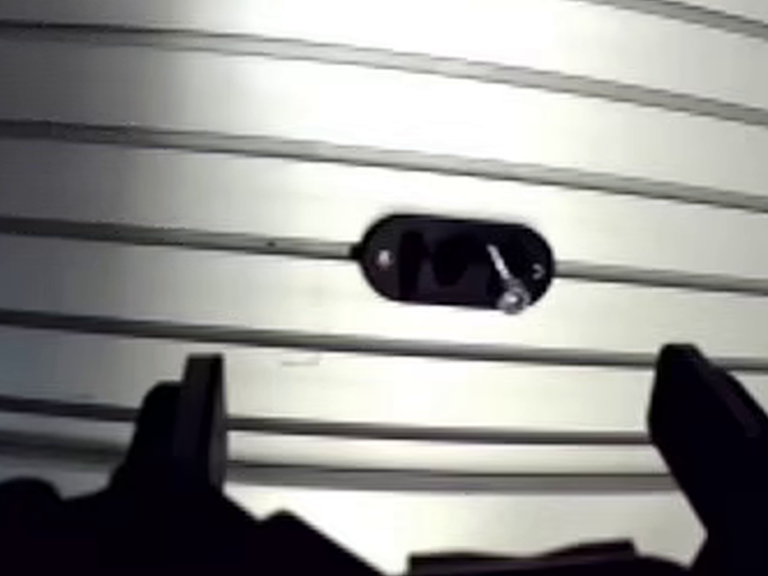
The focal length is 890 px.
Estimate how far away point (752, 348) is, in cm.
48.9
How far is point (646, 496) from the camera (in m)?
0.494
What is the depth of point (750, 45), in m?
0.440
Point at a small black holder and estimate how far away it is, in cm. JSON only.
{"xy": [456, 260], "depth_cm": 44.6}
